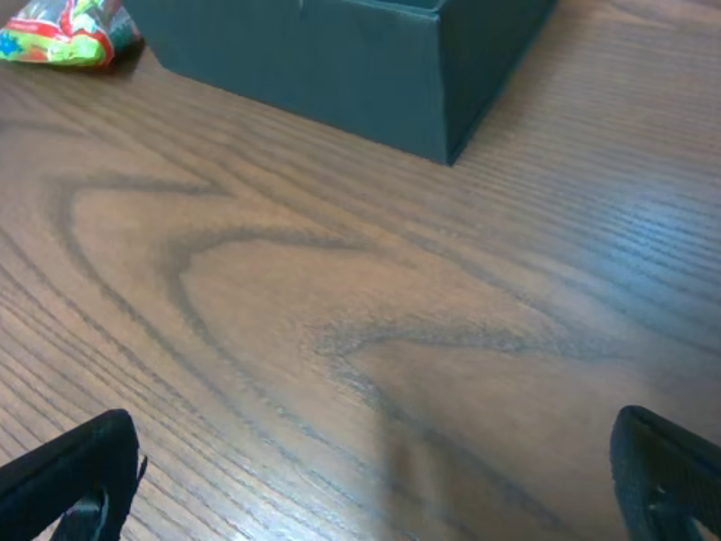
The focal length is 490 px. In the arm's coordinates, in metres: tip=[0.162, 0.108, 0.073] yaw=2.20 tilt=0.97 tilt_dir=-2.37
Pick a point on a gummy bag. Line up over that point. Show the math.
Gummy bag: at (65, 32)
Spot straight below the gripper: (415, 492)
Gap right in the picture ~ -0.208 m
Gap up in the picture ~ 0.264 m
Picture right, in the arm's axes = (cos(yaw), sin(yaw)) = (cos(2.20), sin(2.20)) = (-0.589, 0.808)
Picture up, in the arm's axes = (-sin(yaw), cos(yaw)) = (-0.808, -0.589)
Move = gap right * picture right + gap up * picture up = -0.208 * (-0.589, 0.808) + 0.264 * (-0.808, -0.589) = (-0.091, -0.324) m
New position = tip + move = (0.162, 0.108) + (-0.091, -0.324) = (0.071, -0.216) m
Length of the move = sqrt((-0.091)**2 + (-0.324)**2) = 0.337 m
Lined up before moving (within 0.02 m)? 0.337 >= 0.02, so no
